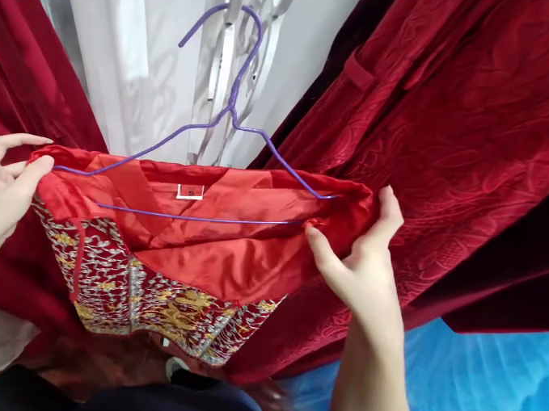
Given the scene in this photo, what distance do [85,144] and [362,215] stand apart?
47.2cm

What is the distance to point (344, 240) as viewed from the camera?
31.0 cm

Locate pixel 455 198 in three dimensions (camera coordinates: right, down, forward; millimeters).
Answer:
(152, -11, 317)

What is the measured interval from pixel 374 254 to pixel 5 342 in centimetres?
94.9

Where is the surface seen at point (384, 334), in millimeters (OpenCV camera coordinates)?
(81, 140, 275)

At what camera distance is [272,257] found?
0.344m

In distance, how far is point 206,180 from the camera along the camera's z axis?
27.1cm

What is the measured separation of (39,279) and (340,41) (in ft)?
2.806

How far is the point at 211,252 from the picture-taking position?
346mm

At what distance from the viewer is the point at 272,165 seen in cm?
55.0

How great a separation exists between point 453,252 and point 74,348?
143.9cm

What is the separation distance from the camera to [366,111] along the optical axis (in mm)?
316

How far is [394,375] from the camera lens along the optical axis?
287 mm

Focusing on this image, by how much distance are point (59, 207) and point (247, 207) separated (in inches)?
8.42

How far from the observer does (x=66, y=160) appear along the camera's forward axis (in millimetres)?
210

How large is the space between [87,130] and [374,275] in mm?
522

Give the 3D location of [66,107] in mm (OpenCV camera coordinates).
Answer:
(-319, -212, 312)

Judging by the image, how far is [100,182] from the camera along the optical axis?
0.237 metres
